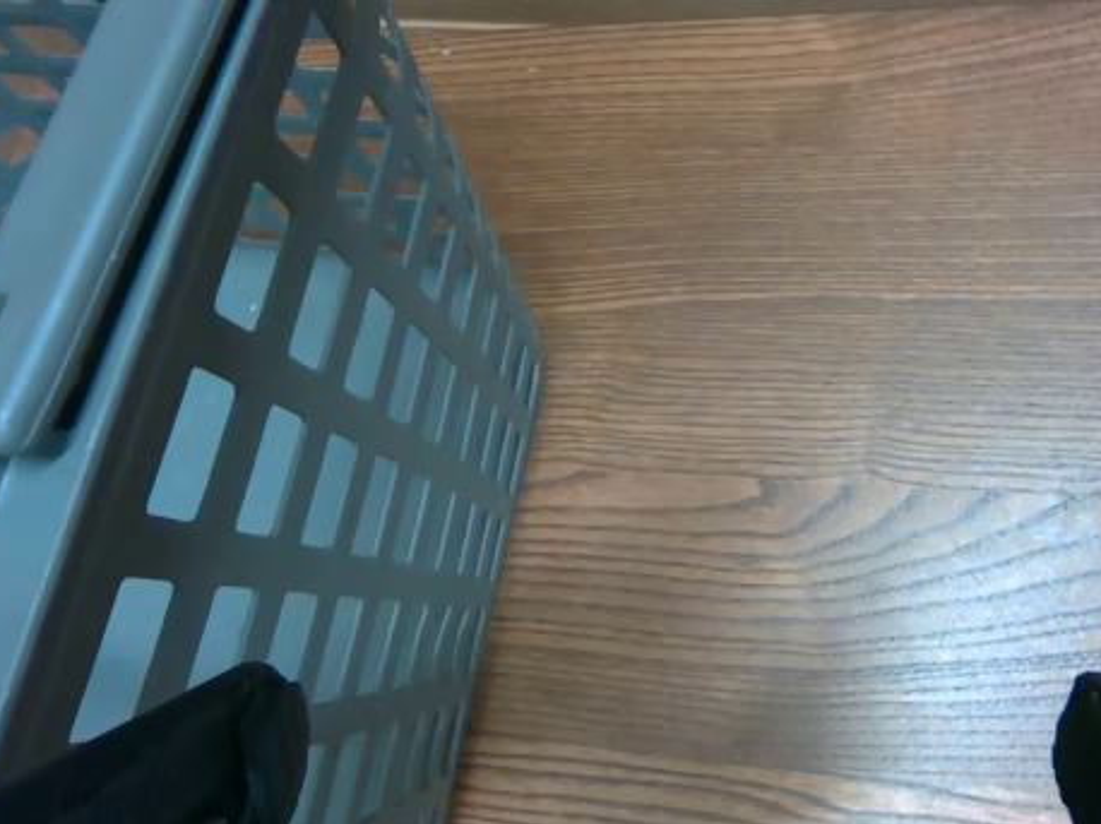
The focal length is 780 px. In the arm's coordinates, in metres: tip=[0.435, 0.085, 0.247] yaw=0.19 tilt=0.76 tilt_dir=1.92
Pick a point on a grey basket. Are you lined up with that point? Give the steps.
Grey basket: pixel (282, 337)
Going straight down, the gripper lands at: (749, 680)
Error right in the image ≈ -0.077 m
Error up in the image ≈ 0.065 m
Image right, in the arm's axes = (cos(yaw), sin(yaw)) = (cos(0.19), sin(0.19)) = (0.982, 0.189)
Image up, in the arm's axes = (-sin(yaw), cos(yaw)) = (-0.189, 0.982)
Move = error right * image right + error up * image up = -0.077 * (0.982, 0.189) + 0.065 * (-0.189, 0.982) = (-0.088, 0.049) m
Target = tip + move = (0.435, 0.085) + (-0.088, 0.049) = (0.347, 0.134) m
Length of the move = sqrt((-0.088)^2 + 0.049^2) = 0.101 m
Lined up (within 0.02 m)? 0.101 >= 0.02, so no
